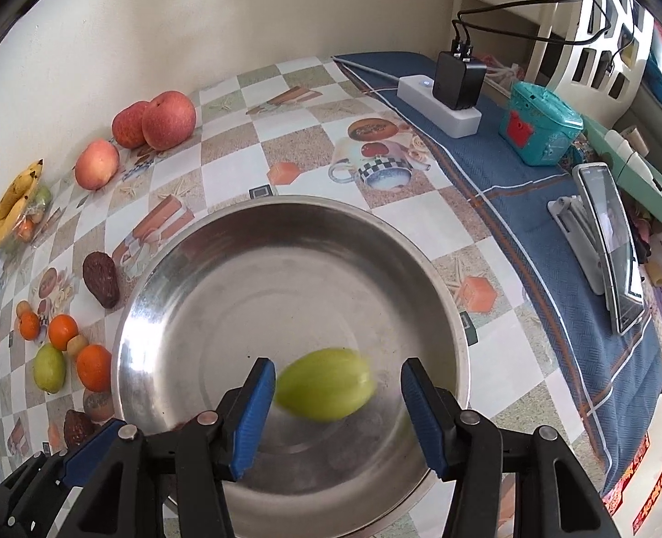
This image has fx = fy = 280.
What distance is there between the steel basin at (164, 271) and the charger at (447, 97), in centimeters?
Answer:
Roughly 33.8 centimeters.
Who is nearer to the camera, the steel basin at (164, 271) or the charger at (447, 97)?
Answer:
The steel basin is the nearer one.
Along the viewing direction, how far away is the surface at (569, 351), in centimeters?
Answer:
16.1 centimeters.
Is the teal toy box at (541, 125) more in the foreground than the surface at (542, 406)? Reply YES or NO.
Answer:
NO.
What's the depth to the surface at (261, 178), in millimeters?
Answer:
About 254 millimeters from the camera.
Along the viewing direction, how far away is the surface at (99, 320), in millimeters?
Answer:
It's 203 millimeters away.
